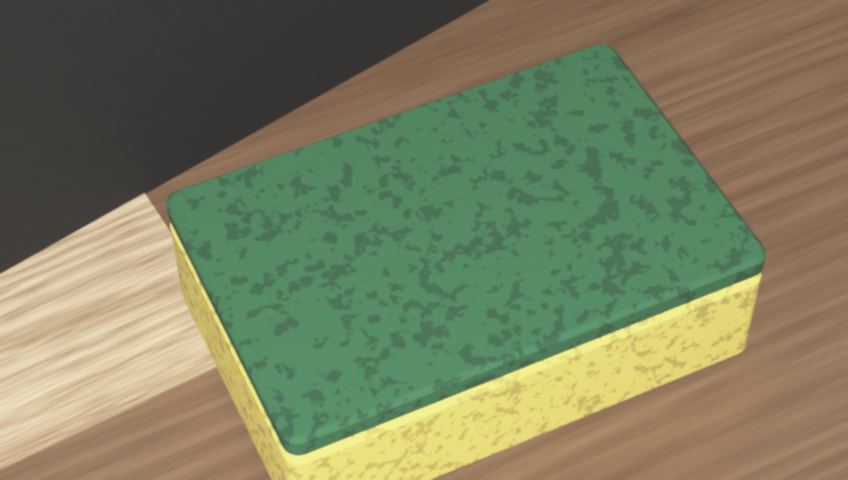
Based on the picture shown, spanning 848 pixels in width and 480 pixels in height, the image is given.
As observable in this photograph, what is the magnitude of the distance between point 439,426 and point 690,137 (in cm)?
11.3

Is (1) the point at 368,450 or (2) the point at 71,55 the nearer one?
(1) the point at 368,450

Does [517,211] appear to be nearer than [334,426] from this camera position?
No

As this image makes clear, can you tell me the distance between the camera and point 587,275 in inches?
14.16

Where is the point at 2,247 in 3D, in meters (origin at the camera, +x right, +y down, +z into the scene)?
(-0.092, 0.002, 0.398)

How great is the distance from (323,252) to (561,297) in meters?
0.048

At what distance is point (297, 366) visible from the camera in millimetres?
346

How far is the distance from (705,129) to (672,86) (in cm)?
1.5

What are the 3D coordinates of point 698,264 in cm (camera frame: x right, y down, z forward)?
(5.4, 0.5, 36.1)

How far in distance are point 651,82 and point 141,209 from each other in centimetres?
12.6

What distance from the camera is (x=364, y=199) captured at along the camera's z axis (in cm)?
37.2

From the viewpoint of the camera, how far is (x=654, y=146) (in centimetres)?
38.1

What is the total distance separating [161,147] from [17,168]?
0.124ft

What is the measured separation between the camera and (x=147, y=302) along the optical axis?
398 mm

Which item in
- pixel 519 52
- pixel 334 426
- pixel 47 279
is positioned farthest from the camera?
pixel 519 52

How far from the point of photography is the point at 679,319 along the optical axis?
0.365m

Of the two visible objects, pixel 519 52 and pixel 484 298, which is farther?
pixel 519 52

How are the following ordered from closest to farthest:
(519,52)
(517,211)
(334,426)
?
(334,426)
(517,211)
(519,52)

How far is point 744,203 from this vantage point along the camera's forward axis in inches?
16.37

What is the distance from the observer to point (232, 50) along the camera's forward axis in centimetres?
40.6

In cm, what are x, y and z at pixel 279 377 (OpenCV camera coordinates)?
(-2.7, 2.6, 34.5)

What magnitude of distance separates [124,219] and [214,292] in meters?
0.063

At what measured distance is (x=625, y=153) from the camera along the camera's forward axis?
380 mm
